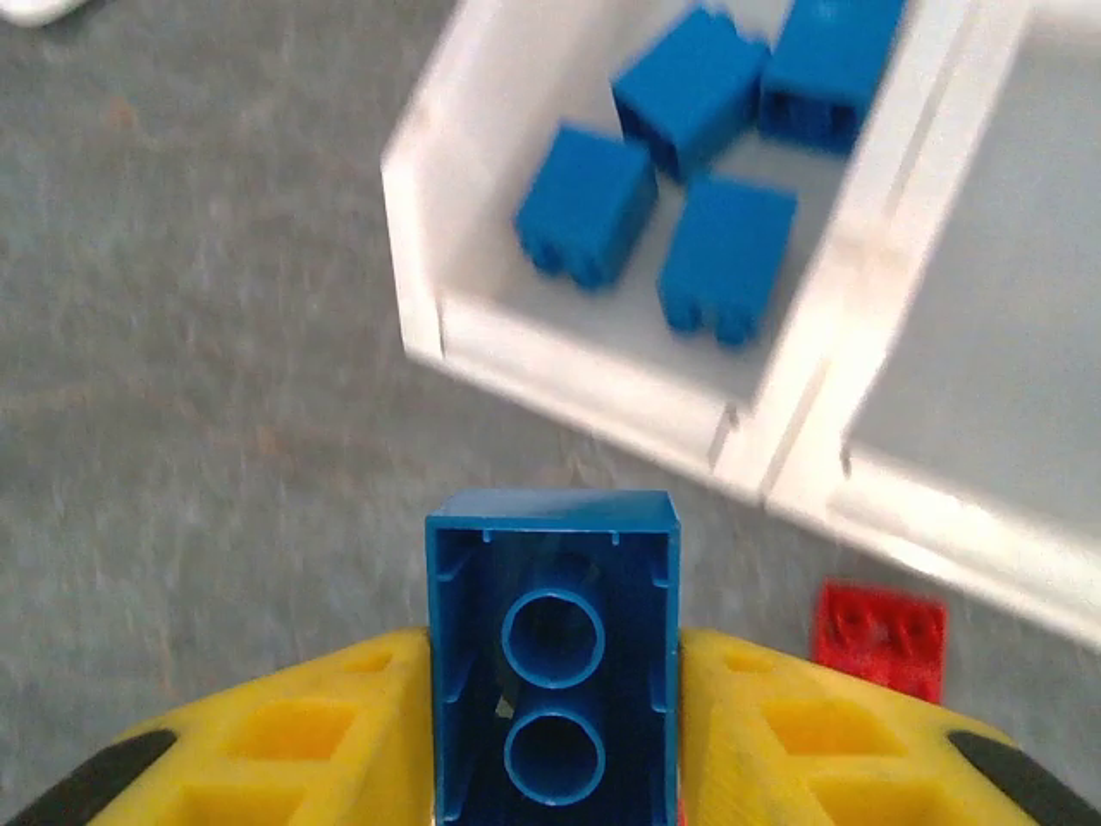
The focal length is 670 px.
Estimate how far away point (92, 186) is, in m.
0.306
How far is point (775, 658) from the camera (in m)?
0.080
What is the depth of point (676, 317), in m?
0.211
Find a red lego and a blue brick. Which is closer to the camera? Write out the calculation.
Red lego: at (878, 635), depth ≈ 18.4 cm
Blue brick: at (685, 98), depth ≈ 20.6 cm
Depths: 18.4 < 20.6
Closer to the camera: red lego
